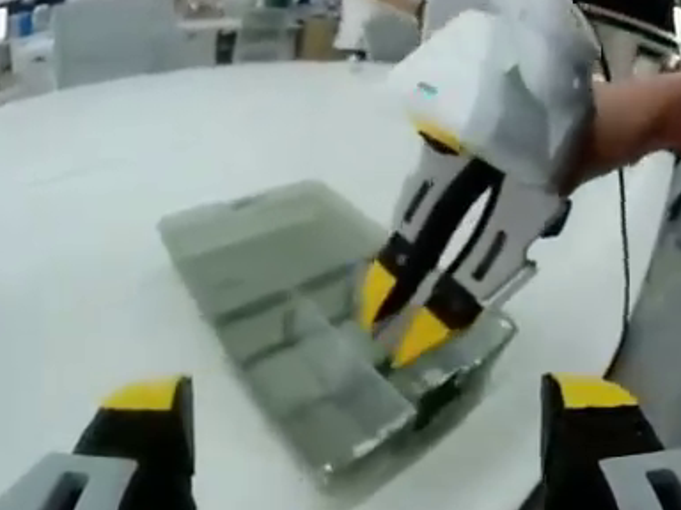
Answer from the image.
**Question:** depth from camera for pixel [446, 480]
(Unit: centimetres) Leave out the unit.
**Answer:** 19

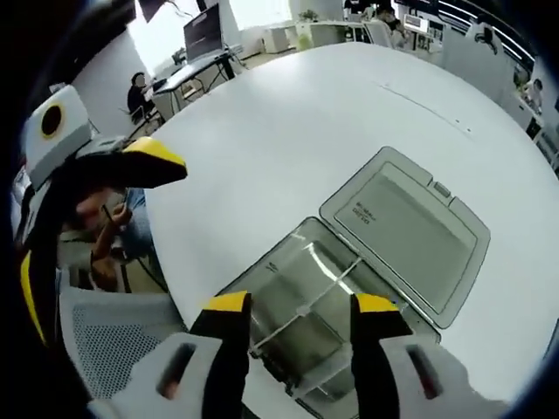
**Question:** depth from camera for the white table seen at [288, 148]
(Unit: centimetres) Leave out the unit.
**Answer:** 27

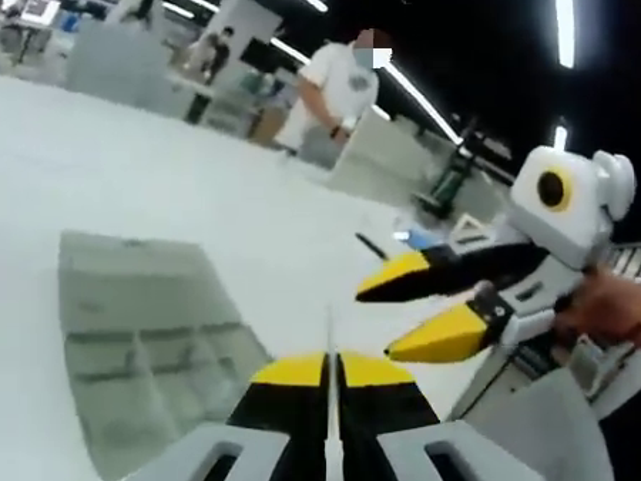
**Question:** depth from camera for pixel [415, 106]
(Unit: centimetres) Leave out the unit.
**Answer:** 460

